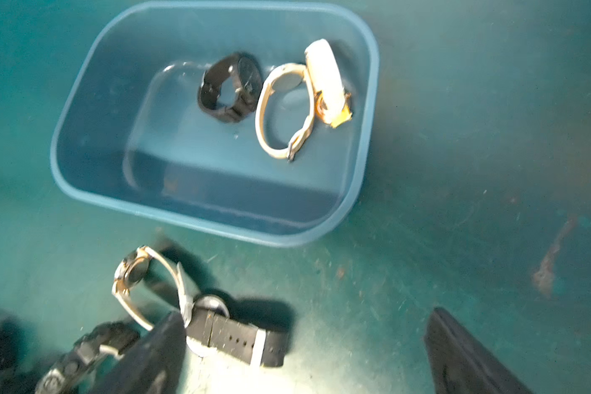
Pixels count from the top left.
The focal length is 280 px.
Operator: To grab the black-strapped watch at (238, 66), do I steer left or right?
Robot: left
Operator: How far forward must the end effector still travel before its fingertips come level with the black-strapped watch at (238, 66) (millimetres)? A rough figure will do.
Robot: 192 millimeters
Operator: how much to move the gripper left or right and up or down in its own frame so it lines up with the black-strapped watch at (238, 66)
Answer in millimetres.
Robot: 52 millimeters left, 57 millimeters up
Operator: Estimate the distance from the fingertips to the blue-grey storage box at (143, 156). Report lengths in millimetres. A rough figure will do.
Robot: 247 millimeters
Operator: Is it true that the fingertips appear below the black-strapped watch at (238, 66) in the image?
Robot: yes
